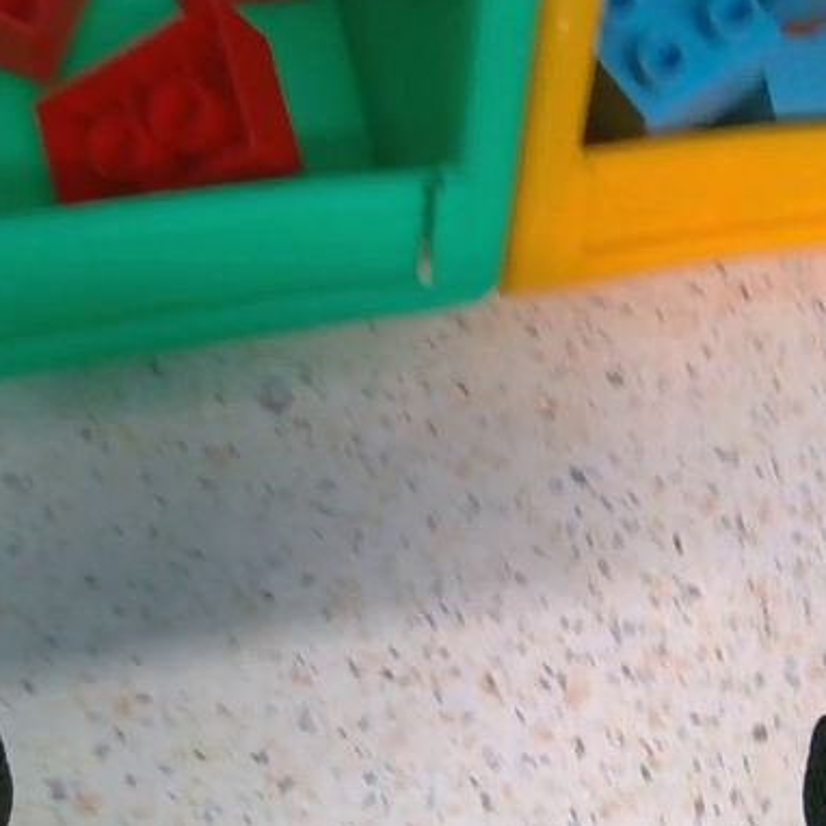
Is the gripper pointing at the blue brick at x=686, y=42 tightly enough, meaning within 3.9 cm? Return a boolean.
false
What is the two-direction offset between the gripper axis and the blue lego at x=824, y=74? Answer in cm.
9.3 cm right, 6.4 cm up
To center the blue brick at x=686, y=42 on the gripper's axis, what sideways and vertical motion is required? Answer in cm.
5.4 cm right, 7.1 cm up
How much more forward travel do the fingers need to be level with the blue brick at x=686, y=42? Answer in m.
0.118 m
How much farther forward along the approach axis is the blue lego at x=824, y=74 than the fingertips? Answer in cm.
14.0 cm
